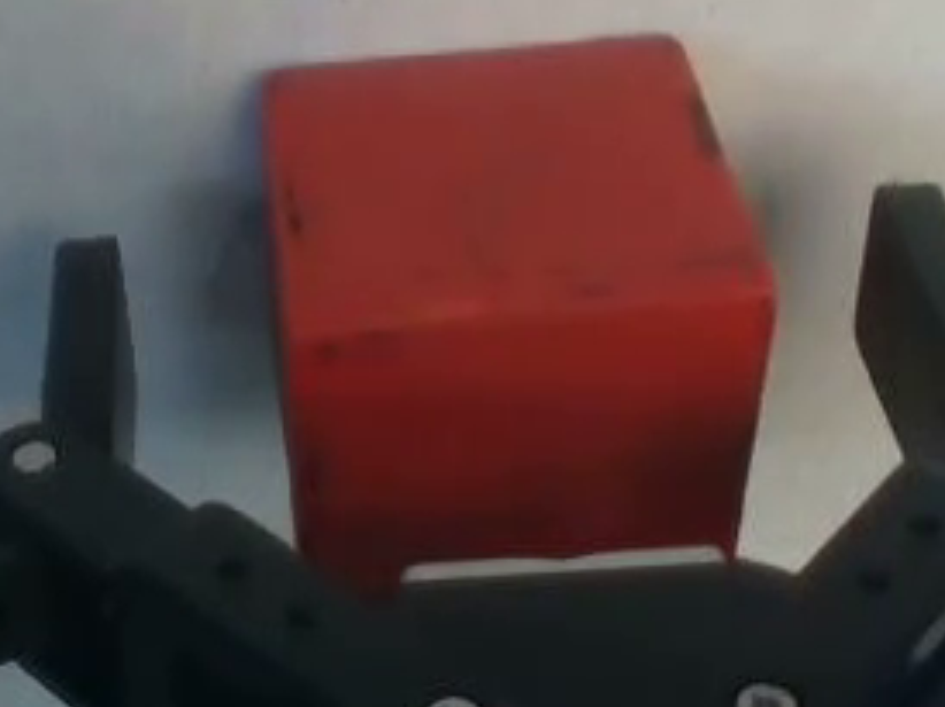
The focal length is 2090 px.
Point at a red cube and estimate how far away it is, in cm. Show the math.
Position in the image: (522, 277)
Opposite edges: (280, 335), (771, 289)
Size in the image = sqrt((771 - 280)^2 + (335 - 289)^2) = 493 px
Real size ≈ 5.0 cm
Depth = focal length * real size / size in the image = 2090 * 5.0 / 493 = 21.2 cm
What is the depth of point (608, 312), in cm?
21.3
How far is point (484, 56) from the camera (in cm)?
24.7
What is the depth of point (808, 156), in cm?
26.2
